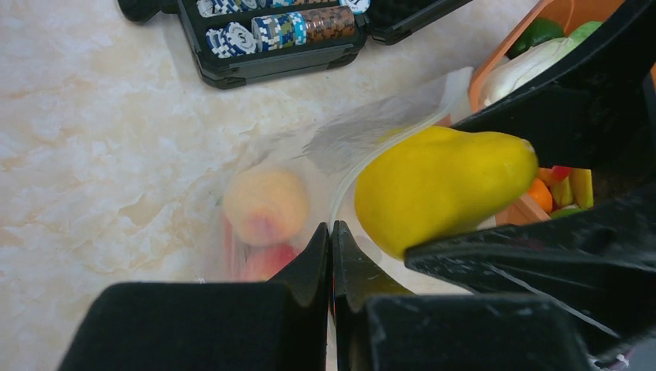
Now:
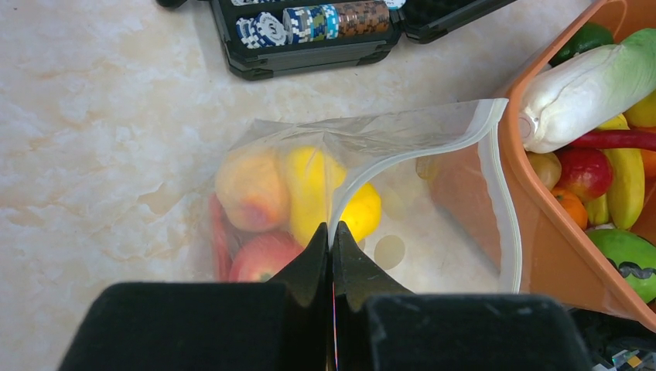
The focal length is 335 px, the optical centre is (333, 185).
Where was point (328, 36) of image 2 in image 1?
[297, 42]
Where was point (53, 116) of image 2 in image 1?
[26, 135]
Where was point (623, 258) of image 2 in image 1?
hidden
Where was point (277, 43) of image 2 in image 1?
[247, 52]
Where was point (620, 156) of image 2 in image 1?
hidden
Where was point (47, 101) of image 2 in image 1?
[18, 121]
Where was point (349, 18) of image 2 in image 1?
[315, 25]
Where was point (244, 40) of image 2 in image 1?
[215, 50]
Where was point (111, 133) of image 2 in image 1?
[87, 148]
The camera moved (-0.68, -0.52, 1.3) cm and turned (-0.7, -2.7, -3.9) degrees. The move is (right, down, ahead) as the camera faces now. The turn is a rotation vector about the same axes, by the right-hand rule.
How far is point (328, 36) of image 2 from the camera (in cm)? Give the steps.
In image 1: (297, 42)
Lens distortion: small
Corrected for the turn = (297, 42) rotated by (0.7, 2.7, 3.9) degrees = (323, 36)
Disparity in x = 323 − 328 = -5 px, too small to triangulate
Depth by eye ≈ 37.5 cm
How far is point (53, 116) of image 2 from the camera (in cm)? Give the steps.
In image 1: (26, 135)
Lens distortion: small
Corrected for the turn = (26, 135) rotated by (0.7, 2.7, 3.9) degrees = (57, 113)
Disparity in x = 57 − 53 = 4 px, too small to triangulate
Depth by eye ≈ 32.8 cm
